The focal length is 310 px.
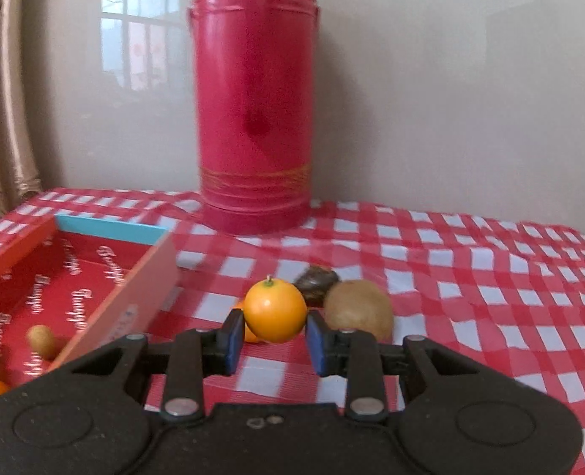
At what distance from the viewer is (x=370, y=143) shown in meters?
0.449

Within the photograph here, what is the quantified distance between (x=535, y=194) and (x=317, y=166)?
1.295ft

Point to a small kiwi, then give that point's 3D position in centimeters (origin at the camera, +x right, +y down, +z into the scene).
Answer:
(40, 340), at (-19.3, 8.0, 17.5)

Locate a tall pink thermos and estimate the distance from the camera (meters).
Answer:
(253,99), 0.283 meters

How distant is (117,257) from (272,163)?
0.644 ft

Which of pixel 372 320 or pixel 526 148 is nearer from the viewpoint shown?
pixel 372 320

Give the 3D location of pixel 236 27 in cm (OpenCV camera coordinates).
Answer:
(-5.2, -20.7, 25.6)

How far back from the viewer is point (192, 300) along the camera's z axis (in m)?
0.271

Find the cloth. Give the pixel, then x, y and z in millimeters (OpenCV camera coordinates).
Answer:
[495, 294], at (220, 60, 285)

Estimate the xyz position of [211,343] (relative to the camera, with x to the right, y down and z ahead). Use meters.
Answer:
(-0.026, 0.034, 0.095)

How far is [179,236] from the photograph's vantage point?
364 mm

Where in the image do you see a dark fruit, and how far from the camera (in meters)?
(316, 284), 0.259 meters

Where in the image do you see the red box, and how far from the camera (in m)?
(84, 306), 0.245 m

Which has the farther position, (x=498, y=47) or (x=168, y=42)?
(x=168, y=42)

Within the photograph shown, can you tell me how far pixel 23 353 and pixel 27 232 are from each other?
0.135 m

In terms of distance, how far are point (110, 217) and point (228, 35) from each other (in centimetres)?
30.2

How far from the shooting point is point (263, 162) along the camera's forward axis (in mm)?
335

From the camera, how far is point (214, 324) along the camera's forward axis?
0.248 m

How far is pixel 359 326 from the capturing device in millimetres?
213

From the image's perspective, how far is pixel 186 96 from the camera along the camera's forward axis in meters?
0.452

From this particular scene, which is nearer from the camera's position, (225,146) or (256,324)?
(256,324)

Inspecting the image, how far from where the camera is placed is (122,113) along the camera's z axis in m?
0.477
